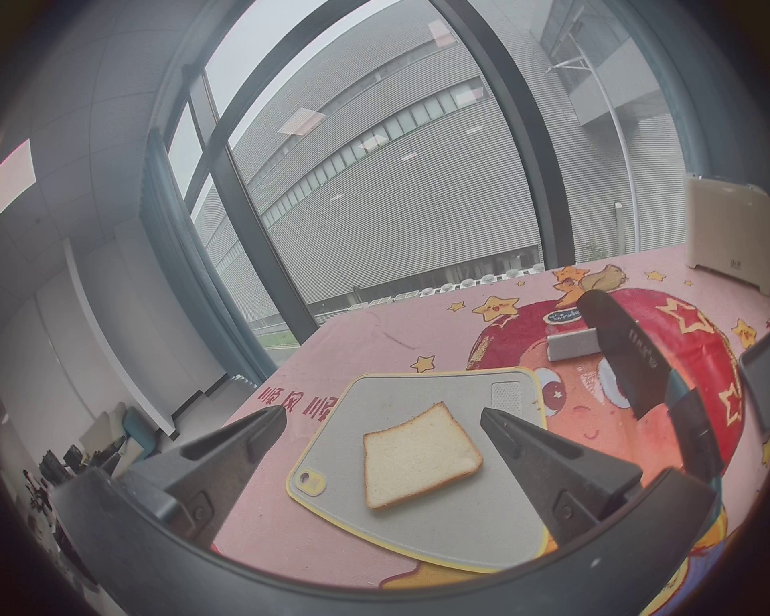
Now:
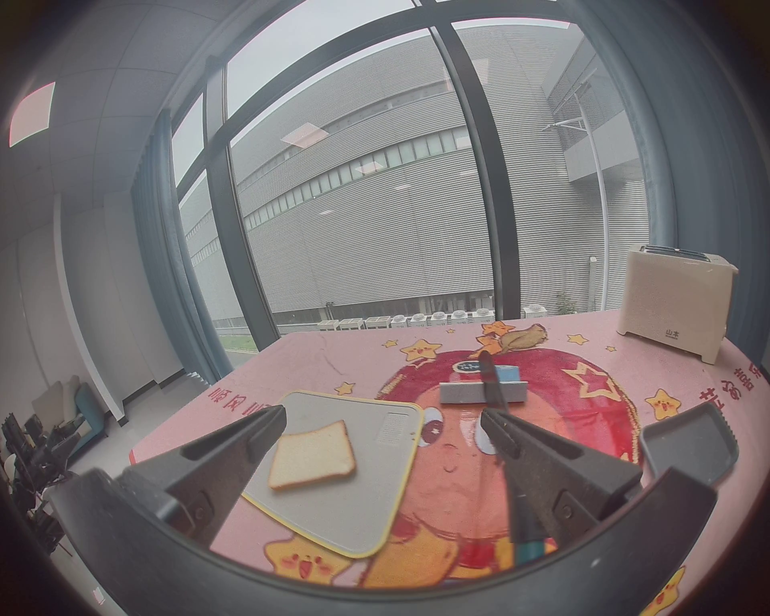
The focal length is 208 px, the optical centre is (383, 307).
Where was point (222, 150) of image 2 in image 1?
[222, 152]
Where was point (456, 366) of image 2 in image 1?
[547, 318]
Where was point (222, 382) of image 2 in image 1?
[271, 380]
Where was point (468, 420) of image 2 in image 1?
[589, 375]
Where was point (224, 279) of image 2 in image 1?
[252, 280]
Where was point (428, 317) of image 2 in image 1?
[474, 280]
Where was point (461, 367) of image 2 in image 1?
[553, 319]
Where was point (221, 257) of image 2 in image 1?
[244, 259]
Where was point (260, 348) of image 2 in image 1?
[301, 340]
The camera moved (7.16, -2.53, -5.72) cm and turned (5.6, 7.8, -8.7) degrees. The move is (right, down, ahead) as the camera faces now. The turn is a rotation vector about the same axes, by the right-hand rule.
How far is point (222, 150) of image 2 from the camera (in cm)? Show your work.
In image 1: (222, 152)
Lens distortion: too large to triangulate
Estimated depth ≈ 98.6 cm
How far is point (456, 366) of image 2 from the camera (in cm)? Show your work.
In image 1: (547, 318)
Lens distortion: too large to triangulate
Estimated depth ≈ 34.2 cm
